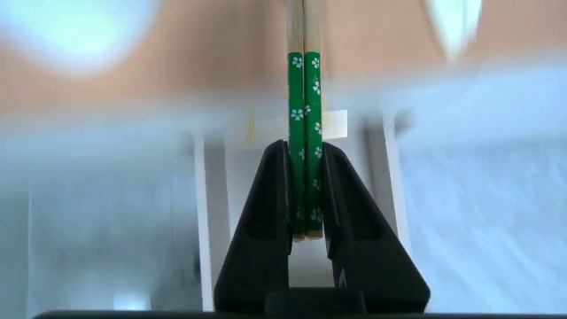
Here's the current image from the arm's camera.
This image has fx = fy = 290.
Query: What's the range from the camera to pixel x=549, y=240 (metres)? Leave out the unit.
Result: 0.918
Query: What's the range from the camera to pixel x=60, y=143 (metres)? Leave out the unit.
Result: 0.340
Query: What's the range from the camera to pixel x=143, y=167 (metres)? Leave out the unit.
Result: 0.619
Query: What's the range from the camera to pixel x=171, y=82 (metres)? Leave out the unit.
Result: 0.252
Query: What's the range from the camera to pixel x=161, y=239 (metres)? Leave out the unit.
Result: 1.030
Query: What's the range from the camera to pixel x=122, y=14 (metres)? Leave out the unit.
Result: 0.256
